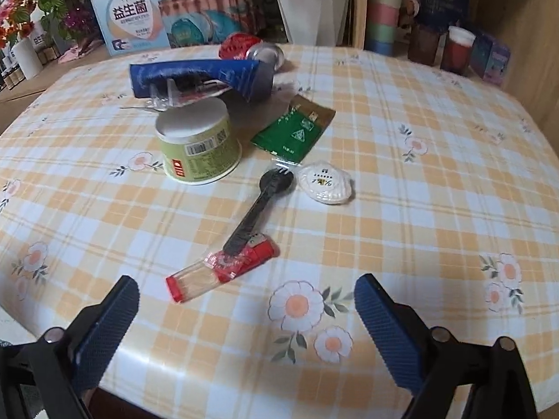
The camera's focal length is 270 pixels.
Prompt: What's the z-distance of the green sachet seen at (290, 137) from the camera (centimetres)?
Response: 27.7 centimetres.

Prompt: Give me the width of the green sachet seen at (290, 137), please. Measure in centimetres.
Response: 4.6 centimetres.

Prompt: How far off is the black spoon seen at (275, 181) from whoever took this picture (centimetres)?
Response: 24.6 centimetres.

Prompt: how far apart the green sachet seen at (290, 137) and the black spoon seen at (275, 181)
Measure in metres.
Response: 0.061 metres.

